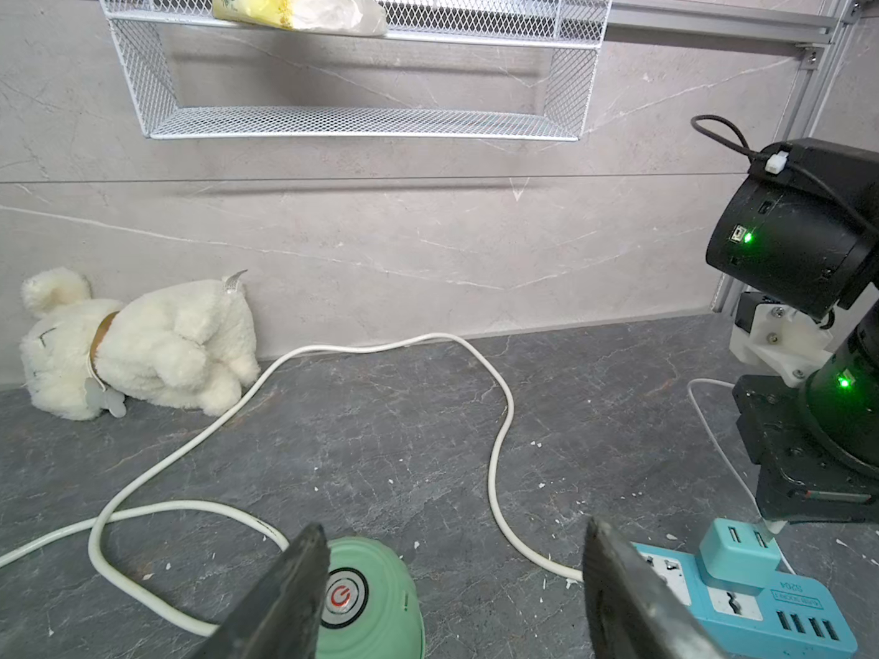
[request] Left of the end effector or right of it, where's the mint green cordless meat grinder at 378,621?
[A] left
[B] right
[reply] A
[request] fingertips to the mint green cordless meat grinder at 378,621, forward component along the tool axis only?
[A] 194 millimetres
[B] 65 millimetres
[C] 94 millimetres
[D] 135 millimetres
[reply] B
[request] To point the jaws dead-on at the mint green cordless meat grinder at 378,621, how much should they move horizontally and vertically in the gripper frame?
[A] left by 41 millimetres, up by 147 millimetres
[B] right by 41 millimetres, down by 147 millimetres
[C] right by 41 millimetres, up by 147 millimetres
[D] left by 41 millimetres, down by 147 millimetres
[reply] D
